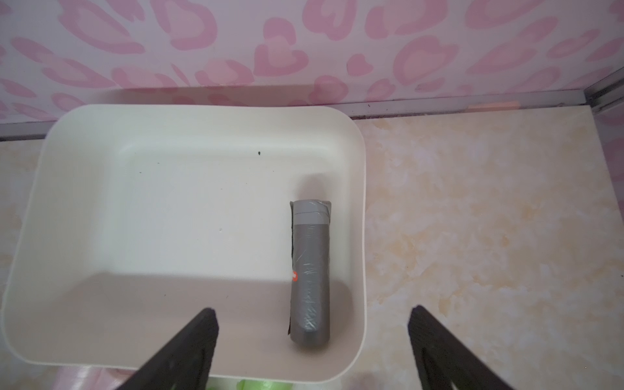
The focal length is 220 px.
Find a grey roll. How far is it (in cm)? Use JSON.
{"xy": [310, 270], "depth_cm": 24.4}
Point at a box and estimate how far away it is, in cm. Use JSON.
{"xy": [84, 141], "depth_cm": 26.5}
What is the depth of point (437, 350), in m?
0.07
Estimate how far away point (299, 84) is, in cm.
29.5
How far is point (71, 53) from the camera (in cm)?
23.9
